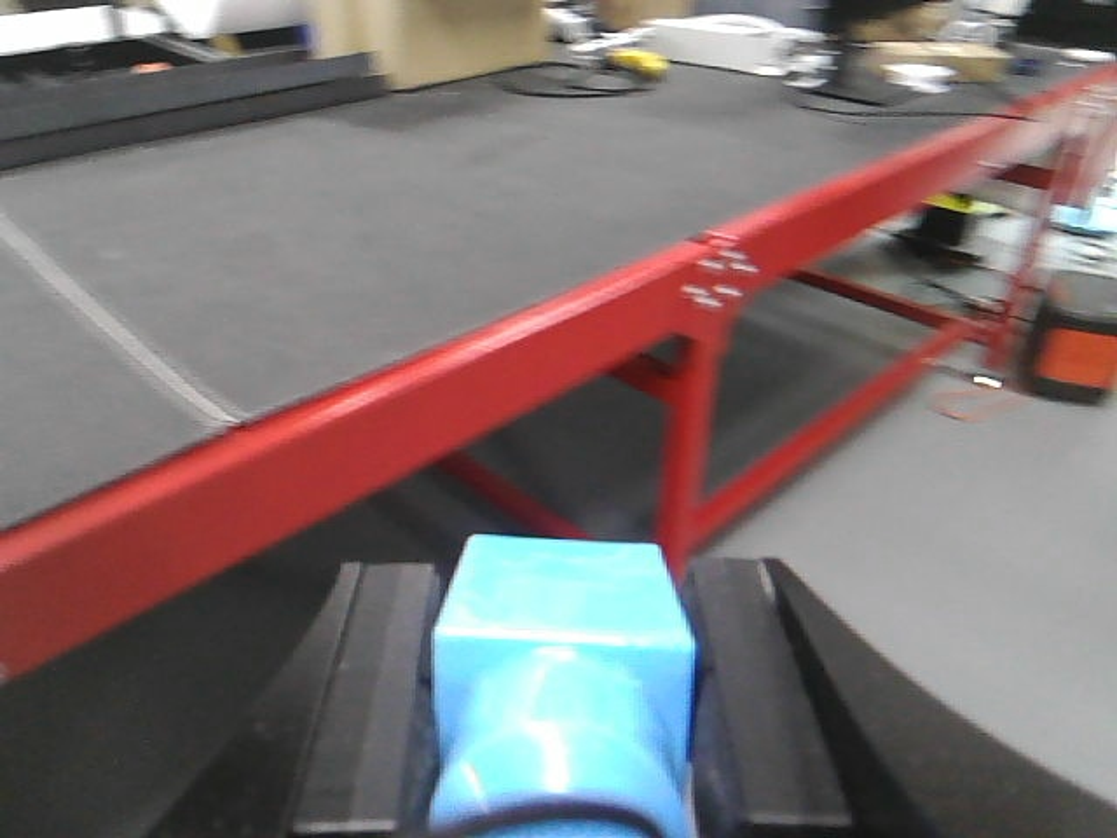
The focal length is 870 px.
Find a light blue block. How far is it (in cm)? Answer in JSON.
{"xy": [561, 671], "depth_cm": 9.9}
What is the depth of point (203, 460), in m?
0.618
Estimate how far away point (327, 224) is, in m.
1.021
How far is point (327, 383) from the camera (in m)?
0.702
